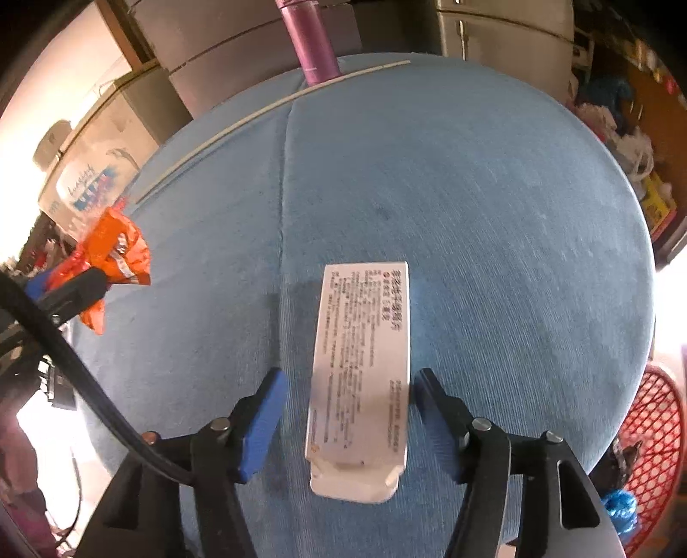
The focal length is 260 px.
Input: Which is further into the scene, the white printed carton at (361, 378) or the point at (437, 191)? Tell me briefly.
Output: That would be the point at (437, 191).
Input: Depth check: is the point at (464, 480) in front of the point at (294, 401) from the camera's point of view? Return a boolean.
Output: True
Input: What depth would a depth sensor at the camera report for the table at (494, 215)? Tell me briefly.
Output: Maybe 149mm.
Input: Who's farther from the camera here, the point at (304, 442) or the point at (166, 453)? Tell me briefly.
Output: The point at (304, 442).
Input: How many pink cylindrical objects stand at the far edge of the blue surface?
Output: One.
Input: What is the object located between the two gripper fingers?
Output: A white printed carton.
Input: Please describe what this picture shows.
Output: A two-fingered gripper is positioned around a white printed carton lying on a blue surface, with a pale stick, a pink cylindrical object and an orange wrapper farther away.
